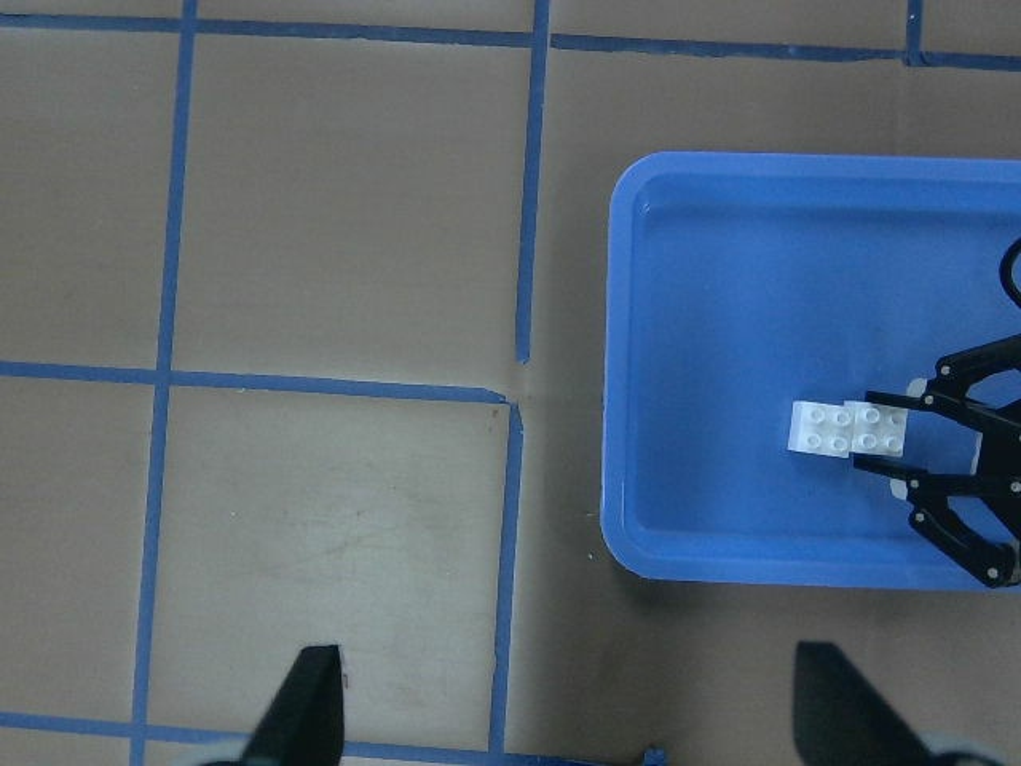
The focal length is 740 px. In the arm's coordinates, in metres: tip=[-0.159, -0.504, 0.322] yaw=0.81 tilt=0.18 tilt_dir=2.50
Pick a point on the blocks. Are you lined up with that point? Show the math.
Blocks: pixel (849, 428)
Going straight down, the gripper lands at: (548, 502)
Offset right in the image ~ 0.189 m
Offset up in the image ~ 0.046 m
Image right, in the arm's axes = (cos(yaw), sin(yaw)) = (cos(0.81), sin(0.81)) = (0.689, 0.724)
Image up, in the arm's axes = (-sin(yaw), cos(yaw)) = (-0.724, 0.689)
Move = offset right * image right + offset up * image up = 0.189 * (0.689, 0.724) + 0.046 * (-0.724, 0.689) = (0.097, 0.169) m
Target = tip + move = (-0.159, -0.504) + (0.097, 0.169) = (-0.062, -0.335) m
Length of the move = sqrt(0.097**2 + 0.169**2) = 0.195 m
Lined up (within 0.02 m)? 0.195 >= 0.02, so no
